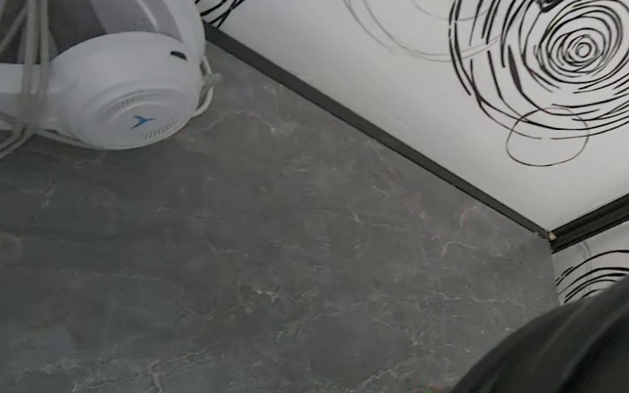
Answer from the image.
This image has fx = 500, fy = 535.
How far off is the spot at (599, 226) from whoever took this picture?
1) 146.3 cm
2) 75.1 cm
2) 75.1 cm
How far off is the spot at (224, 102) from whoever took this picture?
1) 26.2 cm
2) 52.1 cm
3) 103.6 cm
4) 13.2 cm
2) 52.1 cm
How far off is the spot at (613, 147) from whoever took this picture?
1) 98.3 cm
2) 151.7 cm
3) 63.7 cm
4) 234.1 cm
3) 63.7 cm
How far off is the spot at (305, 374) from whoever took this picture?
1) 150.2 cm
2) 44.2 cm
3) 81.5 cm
2) 44.2 cm
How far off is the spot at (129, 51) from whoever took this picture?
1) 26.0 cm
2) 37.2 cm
2) 37.2 cm
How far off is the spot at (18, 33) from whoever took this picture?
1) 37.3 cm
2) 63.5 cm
1) 37.3 cm
